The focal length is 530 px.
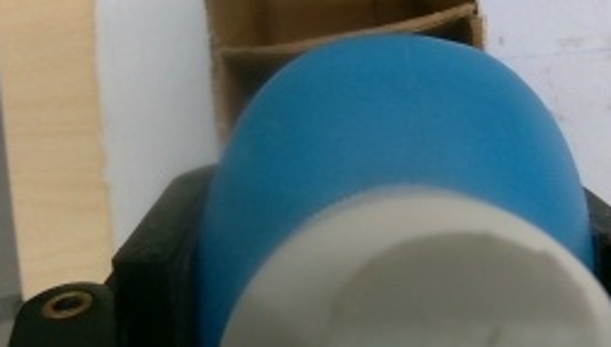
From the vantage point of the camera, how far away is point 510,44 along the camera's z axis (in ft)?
1.130

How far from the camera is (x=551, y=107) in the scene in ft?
1.128

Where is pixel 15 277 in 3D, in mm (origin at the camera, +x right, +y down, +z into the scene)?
(-609, 219, 1119)

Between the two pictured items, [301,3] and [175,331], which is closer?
[175,331]

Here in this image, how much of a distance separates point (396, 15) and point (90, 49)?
0.224m

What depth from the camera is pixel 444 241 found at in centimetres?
5.6

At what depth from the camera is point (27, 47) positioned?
39.7 cm

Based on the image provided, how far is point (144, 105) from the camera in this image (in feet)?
1.245

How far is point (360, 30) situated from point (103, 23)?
0.186 m

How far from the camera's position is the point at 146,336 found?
0.074 metres

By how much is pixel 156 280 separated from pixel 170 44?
0.330m

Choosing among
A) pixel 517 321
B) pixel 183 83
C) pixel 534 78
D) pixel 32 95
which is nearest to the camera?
pixel 517 321

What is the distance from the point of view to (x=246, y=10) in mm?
267

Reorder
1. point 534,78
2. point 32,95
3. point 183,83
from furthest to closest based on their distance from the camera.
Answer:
point 32,95 > point 183,83 > point 534,78

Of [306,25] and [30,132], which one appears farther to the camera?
[30,132]

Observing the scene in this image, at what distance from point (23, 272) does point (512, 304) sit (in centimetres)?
43.1

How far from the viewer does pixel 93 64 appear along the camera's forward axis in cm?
39.1

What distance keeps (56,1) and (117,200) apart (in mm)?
155

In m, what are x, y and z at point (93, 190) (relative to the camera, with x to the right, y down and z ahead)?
(-0.158, 0.013, 0.397)

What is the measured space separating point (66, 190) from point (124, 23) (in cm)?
13.2

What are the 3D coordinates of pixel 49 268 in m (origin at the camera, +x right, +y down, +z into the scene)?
(-0.194, 0.072, 0.404)

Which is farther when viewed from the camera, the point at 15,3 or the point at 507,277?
the point at 15,3

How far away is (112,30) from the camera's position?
380 millimetres
